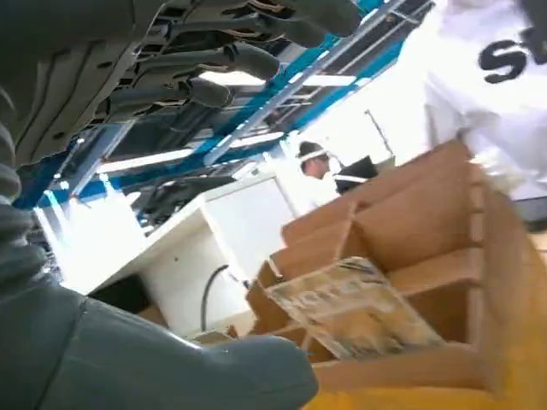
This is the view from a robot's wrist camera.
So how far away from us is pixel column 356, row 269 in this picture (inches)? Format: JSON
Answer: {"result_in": 5.6}
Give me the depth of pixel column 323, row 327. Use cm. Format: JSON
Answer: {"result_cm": 17.4}
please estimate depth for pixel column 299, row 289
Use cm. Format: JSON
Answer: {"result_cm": 16.5}
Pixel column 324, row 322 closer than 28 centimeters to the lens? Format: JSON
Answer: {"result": true}
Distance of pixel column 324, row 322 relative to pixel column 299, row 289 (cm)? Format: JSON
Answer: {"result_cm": 2.2}
